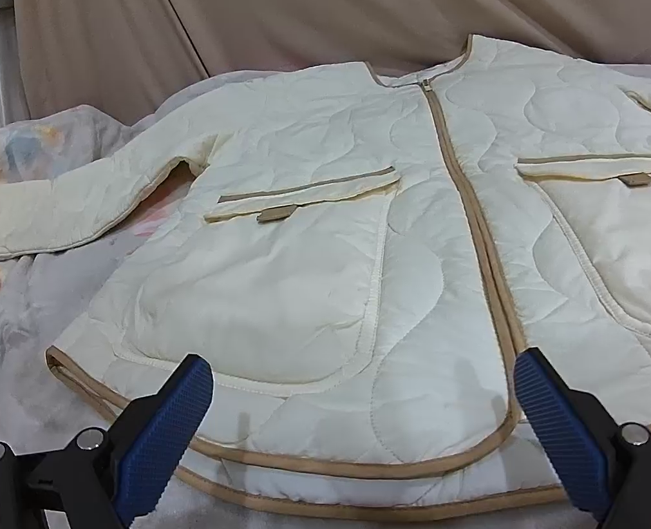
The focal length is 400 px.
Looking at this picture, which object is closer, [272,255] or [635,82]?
[272,255]

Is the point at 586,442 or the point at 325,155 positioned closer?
the point at 586,442

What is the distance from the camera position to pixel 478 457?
0.120 meters

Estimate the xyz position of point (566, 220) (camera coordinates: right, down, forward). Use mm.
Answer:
(145, -25, 205)

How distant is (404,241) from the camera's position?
0.224m

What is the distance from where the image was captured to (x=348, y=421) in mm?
145

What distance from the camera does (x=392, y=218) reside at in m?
0.248

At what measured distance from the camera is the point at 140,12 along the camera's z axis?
513mm

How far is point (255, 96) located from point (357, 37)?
0.607ft

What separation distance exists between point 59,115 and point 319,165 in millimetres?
542

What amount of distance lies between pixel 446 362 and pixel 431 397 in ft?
0.057

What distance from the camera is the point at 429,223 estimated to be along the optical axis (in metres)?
0.234

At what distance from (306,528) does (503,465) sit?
0.246ft

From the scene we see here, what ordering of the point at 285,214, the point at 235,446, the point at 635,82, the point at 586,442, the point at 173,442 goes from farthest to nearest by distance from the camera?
the point at 635,82
the point at 285,214
the point at 235,446
the point at 173,442
the point at 586,442

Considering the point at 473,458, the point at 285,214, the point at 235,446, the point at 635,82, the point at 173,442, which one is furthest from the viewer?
the point at 635,82

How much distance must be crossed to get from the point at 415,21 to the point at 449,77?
11.6 centimetres

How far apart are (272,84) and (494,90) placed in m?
0.297

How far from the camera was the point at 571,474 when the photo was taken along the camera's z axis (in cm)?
6.8

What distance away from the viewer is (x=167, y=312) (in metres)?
0.213

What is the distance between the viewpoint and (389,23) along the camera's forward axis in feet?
1.618

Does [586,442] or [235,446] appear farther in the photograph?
[235,446]

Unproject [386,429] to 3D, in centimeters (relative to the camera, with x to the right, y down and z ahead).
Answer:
(2.2, 6.2, 13.8)

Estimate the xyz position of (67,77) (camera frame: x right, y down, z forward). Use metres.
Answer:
(-0.513, -0.346, 0.581)
